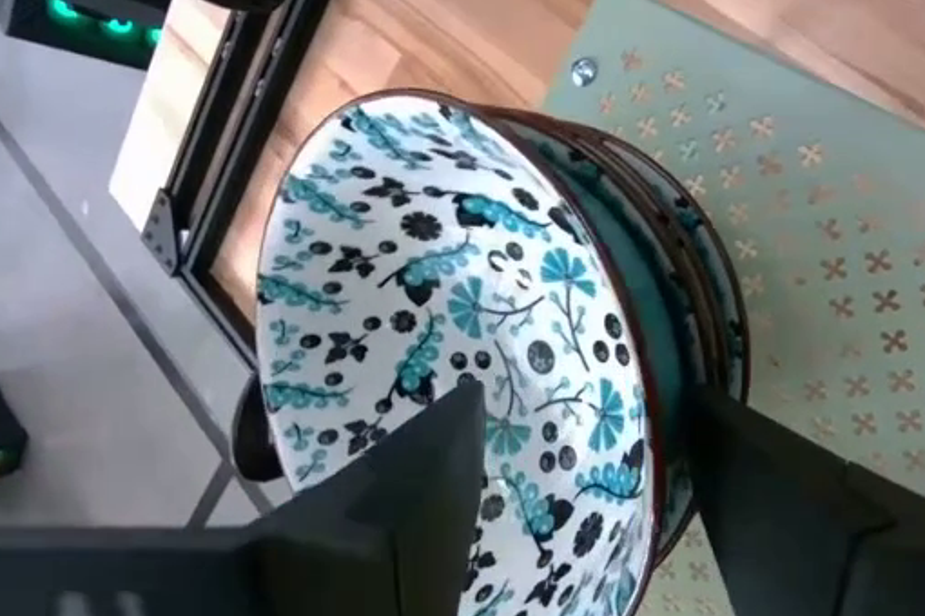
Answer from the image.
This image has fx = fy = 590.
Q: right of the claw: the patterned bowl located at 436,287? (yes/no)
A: no
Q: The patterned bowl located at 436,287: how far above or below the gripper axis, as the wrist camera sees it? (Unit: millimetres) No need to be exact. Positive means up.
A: 5
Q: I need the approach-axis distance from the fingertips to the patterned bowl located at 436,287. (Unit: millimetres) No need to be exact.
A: 64
